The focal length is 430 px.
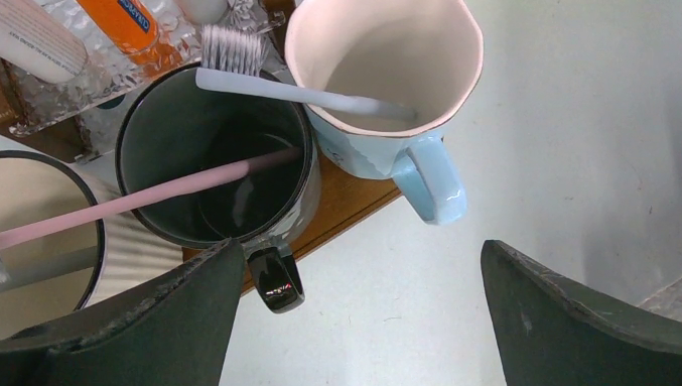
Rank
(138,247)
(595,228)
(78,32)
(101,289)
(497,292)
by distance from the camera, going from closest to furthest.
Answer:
1. (497,292)
2. (101,289)
3. (138,247)
4. (78,32)
5. (595,228)

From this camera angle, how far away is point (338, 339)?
29.0 centimetres

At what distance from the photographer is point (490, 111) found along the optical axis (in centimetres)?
32.0

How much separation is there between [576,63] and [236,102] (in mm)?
258

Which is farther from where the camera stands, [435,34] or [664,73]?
[664,73]

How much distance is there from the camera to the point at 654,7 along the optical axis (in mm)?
333

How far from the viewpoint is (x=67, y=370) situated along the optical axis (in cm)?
6.5

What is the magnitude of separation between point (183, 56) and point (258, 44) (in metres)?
0.168

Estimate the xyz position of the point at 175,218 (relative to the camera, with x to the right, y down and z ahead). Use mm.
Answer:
(-81, 13, 219)

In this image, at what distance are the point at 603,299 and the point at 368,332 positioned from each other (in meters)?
0.217

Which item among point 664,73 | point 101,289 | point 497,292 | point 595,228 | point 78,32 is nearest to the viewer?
point 497,292

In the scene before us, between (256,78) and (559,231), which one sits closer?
(256,78)

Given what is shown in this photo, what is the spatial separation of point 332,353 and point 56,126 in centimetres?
23.2

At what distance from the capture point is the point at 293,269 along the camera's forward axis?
214 mm

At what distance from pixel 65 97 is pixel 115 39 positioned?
46mm

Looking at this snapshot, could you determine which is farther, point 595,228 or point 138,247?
point 595,228

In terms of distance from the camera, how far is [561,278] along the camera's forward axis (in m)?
0.103

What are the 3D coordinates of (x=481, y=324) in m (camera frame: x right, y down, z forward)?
(0.095, 0.089, 0.288)

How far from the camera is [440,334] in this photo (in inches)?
11.33

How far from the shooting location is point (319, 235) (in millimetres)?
281

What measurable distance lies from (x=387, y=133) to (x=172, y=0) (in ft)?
0.590

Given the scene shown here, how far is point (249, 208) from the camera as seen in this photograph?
11.62 inches

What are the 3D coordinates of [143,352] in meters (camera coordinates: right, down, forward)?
(-0.038, 0.031, 0.086)
